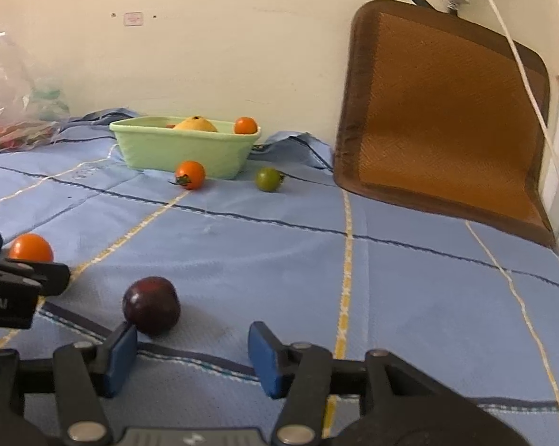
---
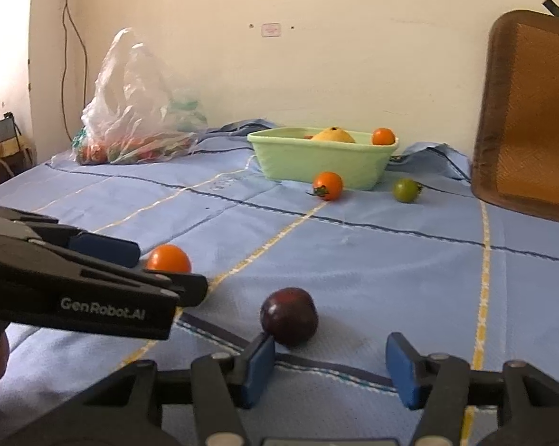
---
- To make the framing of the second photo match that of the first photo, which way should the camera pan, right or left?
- Right.
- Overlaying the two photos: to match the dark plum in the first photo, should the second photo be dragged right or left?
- Left.
